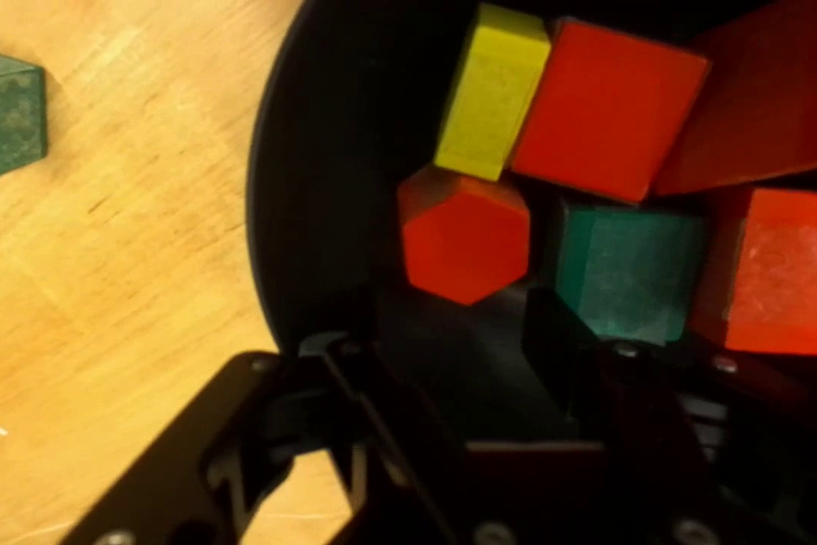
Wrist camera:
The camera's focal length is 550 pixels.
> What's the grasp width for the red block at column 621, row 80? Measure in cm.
3.5 cm, roughly.
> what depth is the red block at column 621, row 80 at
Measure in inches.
5.1 in from the camera.
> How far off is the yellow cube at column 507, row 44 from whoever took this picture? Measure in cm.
Close to 12.8 cm.
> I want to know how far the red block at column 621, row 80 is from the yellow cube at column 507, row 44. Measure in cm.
I'd say 2.8 cm.
